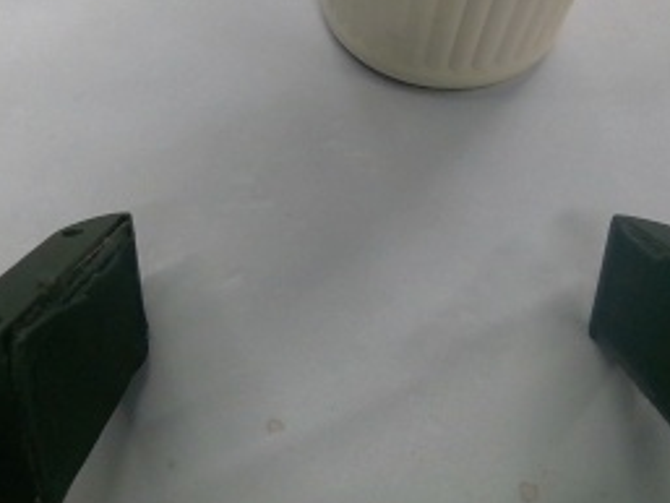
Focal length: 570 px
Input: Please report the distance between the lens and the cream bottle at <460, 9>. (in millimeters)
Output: Looks like 108 millimeters.
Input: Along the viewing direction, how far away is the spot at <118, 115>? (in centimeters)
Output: 12 centimeters from the camera.
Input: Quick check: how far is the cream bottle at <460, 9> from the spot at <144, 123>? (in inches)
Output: That's roughly 3 inches.
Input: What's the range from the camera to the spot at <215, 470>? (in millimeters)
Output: Roughly 93 millimeters.
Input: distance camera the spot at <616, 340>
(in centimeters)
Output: It's 9 centimeters away.
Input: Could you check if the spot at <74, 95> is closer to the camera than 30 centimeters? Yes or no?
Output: yes
